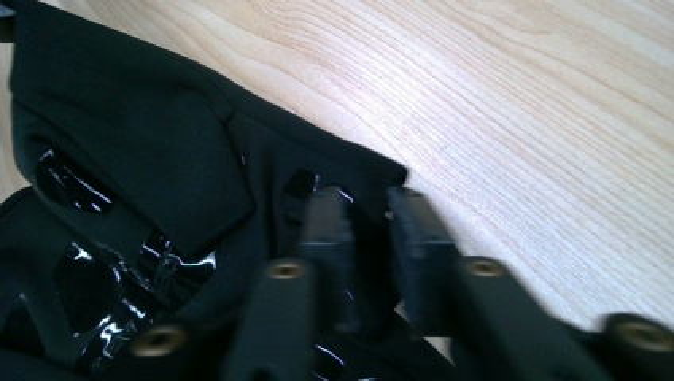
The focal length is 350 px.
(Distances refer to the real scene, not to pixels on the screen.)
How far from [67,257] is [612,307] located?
0.223 meters

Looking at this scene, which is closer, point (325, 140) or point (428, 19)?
point (325, 140)

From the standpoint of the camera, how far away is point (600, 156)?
143 millimetres

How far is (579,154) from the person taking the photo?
14.4 cm

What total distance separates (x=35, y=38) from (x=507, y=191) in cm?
20.1

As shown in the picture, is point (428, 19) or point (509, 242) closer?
point (509, 242)

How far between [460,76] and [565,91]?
0.047 meters

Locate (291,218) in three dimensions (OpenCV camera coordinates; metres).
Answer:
(-0.020, 0.012, 0.155)

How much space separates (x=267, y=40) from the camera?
20.5 cm

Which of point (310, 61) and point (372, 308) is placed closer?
point (372, 308)

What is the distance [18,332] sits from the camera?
138mm

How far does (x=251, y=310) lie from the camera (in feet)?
0.191

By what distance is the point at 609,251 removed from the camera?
0.128 m

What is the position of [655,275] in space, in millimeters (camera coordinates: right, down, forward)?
(114, 30, 122)

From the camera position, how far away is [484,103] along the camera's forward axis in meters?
0.162

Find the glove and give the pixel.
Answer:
(143, 143)

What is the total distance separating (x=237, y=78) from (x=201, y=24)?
60mm

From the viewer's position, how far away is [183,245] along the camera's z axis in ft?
0.474
